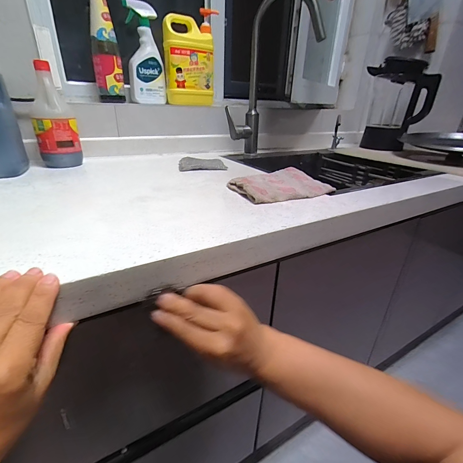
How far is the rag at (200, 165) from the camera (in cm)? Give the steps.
Edge pixels: (178, 169), (227, 167)
Real size ≈ 12.2 cm
Size in the image = sqrt((227 - 178)^2 + (169 - 167)^2) = 49 px
Focal length ≈ 270 px
Distance from the camera = focal length * real size / size in the image = 270 * 12.2 / 49 = 67.2 cm
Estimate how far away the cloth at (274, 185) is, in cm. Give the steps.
Edge pixels: (227, 184), (334, 190)
Real size ≈ 20.7 cm
Size in the image = sqrt((334 - 227)^2 + (190 - 184)^2) = 107 px
Distance from the camera = focal length * real size / size in the image = 270 * 20.7 / 107 = 52.2 cm
